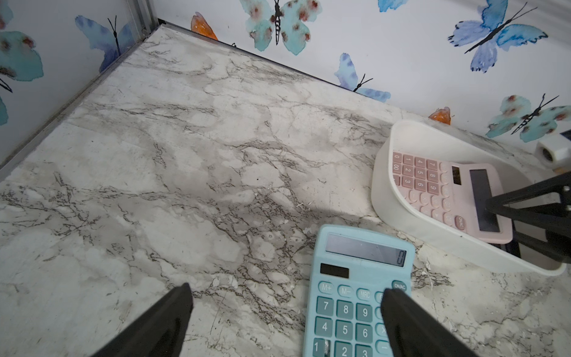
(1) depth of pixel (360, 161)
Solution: 34.6 centimeters
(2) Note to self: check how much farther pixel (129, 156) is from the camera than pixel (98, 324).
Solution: 8.1 centimeters
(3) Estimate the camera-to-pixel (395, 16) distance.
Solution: 35.7 centimeters
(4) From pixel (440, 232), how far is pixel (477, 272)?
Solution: 12.1 centimeters
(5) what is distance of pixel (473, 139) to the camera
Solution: 44.8 centimeters
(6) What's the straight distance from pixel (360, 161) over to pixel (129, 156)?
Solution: 33.6 centimeters
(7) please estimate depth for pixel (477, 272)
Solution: 29.3 centimeters
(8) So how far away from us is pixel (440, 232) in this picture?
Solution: 24.6 centimeters
